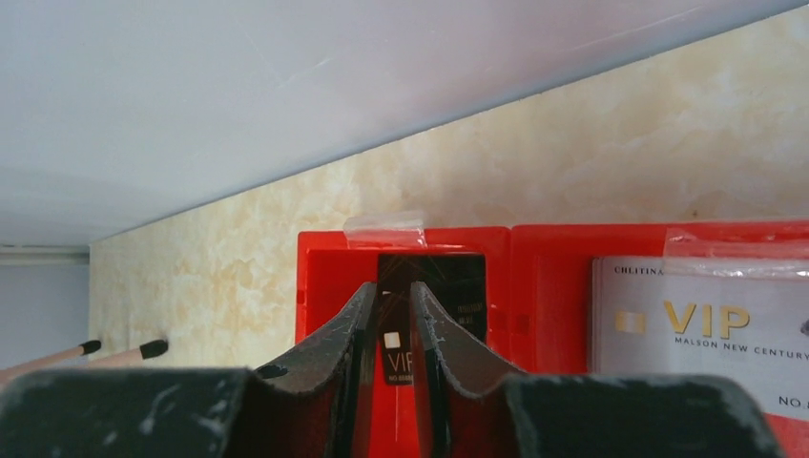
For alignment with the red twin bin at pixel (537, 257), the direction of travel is right.
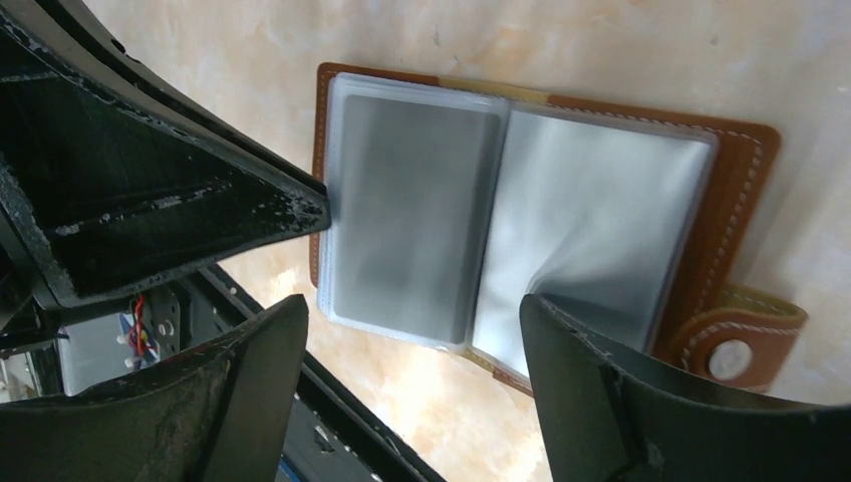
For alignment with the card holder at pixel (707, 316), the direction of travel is right.
